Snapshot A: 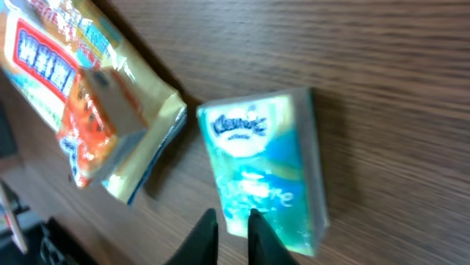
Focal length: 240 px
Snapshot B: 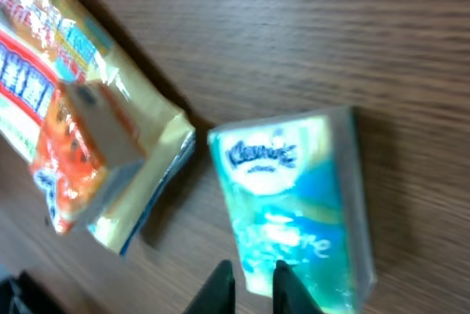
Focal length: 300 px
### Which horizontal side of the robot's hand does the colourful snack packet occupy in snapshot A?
left

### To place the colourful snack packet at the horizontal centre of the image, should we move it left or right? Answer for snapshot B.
right

